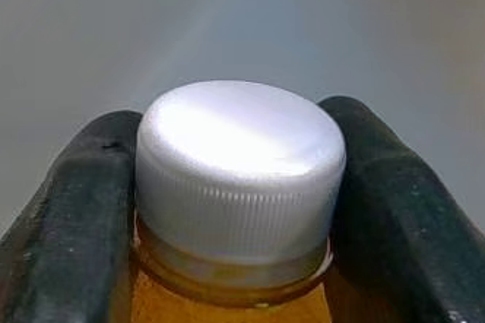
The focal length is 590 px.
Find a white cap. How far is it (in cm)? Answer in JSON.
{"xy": [238, 158], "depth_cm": 7.1}
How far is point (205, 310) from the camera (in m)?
0.077
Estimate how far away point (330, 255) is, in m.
0.079
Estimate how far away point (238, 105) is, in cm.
8.4
